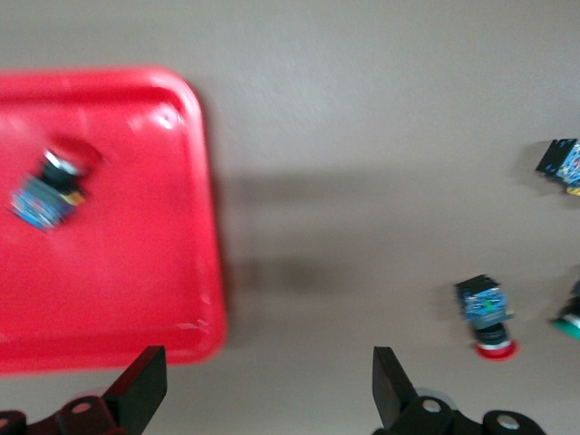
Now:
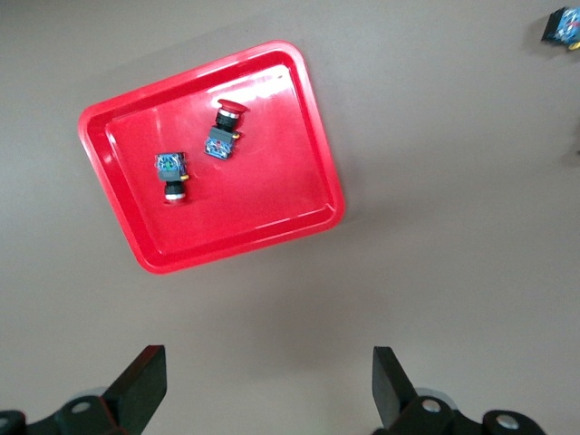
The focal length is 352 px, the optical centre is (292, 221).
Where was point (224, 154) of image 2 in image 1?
[43, 221]
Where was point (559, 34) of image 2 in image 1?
[563, 172]
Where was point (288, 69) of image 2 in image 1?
[177, 115]
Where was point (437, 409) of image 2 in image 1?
on the gripper
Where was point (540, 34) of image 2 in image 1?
[535, 163]
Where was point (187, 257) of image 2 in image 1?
out of view
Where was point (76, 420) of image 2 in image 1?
on the gripper
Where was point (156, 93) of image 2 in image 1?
out of view
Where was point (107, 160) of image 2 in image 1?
out of view
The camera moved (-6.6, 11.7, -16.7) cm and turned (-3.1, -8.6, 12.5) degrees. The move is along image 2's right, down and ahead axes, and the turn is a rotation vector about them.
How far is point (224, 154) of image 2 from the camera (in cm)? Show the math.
Match in image 1: (43, 221)
Lens distortion: small
With the camera's turn undone = (43, 221) rotated by (3.1, 8.6, -12.5) degrees = (119, 247)
Shift in x = 119 - 224 = -105 px
Pixels from centre = 119 - 292 = -173 px
Depth = (focal length * move right - pixels from centre * move ahead) / shift = (352 * (-6.6) - (-173) * (-16.7)) / (-105) = (-2323.2 - 2889.1) / (-105) = -5212.3 / (-105) = 49.6 cm
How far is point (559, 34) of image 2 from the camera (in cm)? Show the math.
Match in image 1: (563, 172)
Lens distortion: small
With the camera's turn undone = (563, 172) rotated by (3.1, 8.6, -12.5) degrees = (640, 71)
Shift in x = 640 - 559 = 81 px
Pixels from centre = 640 - 292 = 348 px
Depth = (focal length * move right - pixels from centre * move ahead) / shift = (352 * (-6.6) - 348 * (-16.7)) / 81 = (-2323.2 - (-5811.6)) / 81 = 3488.4 / 81 = 43.1 cm
